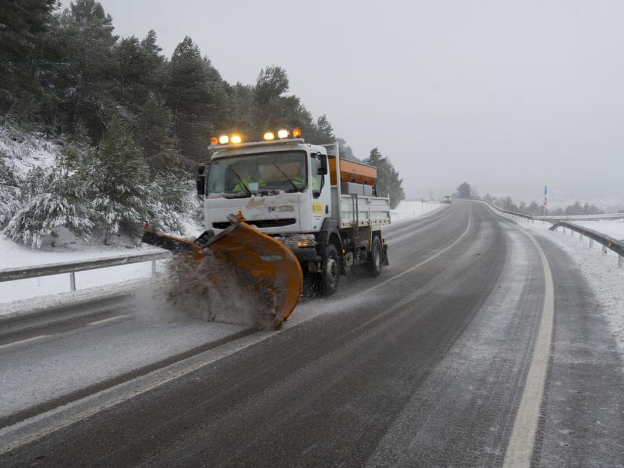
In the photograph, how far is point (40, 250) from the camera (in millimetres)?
14366

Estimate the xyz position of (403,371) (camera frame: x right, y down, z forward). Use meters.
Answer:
(0.87, 1.31, 4.11)

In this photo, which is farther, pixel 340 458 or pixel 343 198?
pixel 343 198

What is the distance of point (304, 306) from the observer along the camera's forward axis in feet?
23.1

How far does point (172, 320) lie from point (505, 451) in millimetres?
4736

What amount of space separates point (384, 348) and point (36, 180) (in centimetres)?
1553

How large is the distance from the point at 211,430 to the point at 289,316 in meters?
3.08

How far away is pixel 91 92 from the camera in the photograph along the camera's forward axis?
27.0 metres

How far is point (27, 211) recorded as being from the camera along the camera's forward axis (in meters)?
14.1

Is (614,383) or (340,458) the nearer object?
(340,458)

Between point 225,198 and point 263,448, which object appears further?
point 225,198

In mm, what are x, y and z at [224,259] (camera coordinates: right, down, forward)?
(-1205, 353, 5931)

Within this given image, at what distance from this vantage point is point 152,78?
29.2 metres

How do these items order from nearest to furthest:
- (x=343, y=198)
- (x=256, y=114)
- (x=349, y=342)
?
(x=349, y=342), (x=343, y=198), (x=256, y=114)

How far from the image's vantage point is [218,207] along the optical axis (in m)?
7.26

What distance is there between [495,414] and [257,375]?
2.06 meters

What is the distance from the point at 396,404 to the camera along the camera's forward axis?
3398mm

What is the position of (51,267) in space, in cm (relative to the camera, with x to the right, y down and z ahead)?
(-547, 70, 908)

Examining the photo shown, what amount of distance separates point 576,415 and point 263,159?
5714 mm

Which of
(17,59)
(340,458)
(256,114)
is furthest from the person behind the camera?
(256,114)

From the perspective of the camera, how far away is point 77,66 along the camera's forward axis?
90.7ft

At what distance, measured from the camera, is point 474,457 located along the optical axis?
8.68 ft

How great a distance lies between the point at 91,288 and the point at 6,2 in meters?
18.7
